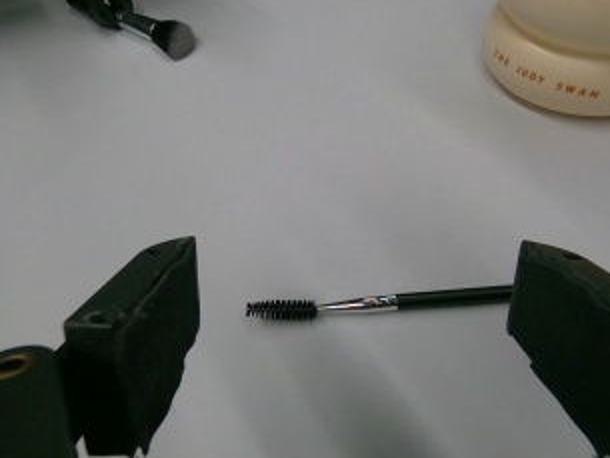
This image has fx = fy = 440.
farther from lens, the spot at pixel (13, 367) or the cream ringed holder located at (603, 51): The cream ringed holder located at (603, 51).
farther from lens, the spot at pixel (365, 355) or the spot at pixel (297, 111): The spot at pixel (297, 111).
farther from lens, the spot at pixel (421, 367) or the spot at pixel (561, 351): The spot at pixel (421, 367).
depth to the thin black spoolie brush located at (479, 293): 158 millimetres.
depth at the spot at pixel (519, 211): 180 millimetres.
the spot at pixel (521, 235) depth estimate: 173 millimetres.
